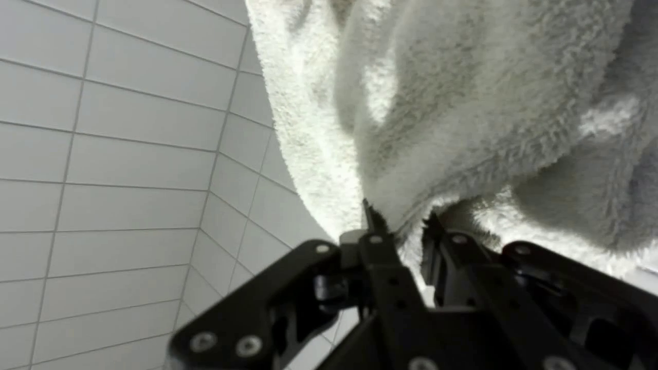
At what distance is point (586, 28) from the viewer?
111 mm

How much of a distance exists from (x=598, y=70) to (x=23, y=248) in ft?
2.16

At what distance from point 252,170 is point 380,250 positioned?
1.633 ft

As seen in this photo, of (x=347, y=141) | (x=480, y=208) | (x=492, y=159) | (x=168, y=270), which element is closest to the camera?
(x=492, y=159)

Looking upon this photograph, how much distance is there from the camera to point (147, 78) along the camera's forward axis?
21.92 inches

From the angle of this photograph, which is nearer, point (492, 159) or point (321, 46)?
point (492, 159)

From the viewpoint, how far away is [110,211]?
582mm

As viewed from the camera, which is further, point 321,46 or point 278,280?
point 321,46

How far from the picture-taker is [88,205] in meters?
0.56

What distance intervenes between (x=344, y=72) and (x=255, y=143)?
44.4 cm

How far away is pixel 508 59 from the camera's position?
0.12m

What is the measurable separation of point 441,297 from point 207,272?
60.3cm

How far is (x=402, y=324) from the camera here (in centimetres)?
8.0

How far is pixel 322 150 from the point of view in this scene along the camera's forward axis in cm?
18.4

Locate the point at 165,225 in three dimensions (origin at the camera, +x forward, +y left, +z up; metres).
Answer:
(0.652, 0.284, -0.071)

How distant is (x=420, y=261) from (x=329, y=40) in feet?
0.35

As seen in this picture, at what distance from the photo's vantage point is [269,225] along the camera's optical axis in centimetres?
56.0

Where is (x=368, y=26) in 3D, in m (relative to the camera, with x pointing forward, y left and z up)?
(0.159, -0.016, 0.067)

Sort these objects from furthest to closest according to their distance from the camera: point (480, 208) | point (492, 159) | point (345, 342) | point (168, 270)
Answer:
point (168, 270), point (480, 208), point (492, 159), point (345, 342)

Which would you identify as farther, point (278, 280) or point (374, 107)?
point (374, 107)

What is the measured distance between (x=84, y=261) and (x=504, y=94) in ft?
2.12

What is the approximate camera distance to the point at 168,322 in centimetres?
72.0

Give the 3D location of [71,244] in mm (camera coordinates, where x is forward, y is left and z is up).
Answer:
(561, 384, -88)
